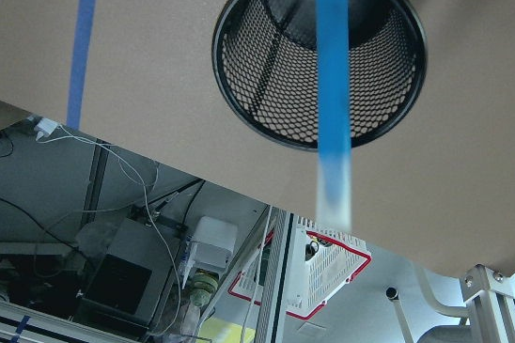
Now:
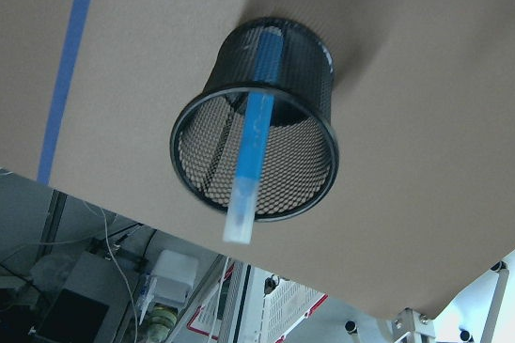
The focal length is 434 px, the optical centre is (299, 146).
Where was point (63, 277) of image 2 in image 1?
[107, 243]
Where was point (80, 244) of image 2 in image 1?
[121, 212]
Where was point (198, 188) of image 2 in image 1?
[246, 109]
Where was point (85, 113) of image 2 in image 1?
[113, 38]
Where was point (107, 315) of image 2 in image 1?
[151, 279]
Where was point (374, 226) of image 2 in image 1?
[447, 168]
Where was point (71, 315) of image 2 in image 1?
[116, 279]
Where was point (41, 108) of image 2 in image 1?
[65, 35]
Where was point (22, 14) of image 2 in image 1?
out of view
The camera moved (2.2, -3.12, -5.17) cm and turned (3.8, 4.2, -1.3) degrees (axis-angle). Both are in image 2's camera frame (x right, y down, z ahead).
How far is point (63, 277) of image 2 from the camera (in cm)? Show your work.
Same point in image 1: (107, 243)
Lens distortion: small
Corrected for the turn = (107, 243) rotated by (-3.8, -4.2, 1.3) degrees = (61, 273)
Disparity in y = 273 - 277 = -4 px, too small to triangulate
Estimated depth ≈ 166.3 cm
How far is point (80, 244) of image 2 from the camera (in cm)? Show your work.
Same point in image 1: (121, 212)
Lens distortion: small
Corrected for the turn = (121, 212) rotated by (-3.8, -4.2, 1.3) degrees = (78, 240)
Disparity in y = 240 - 244 = -4 px, too small to triangulate
Estimated depth ≈ 163.1 cm
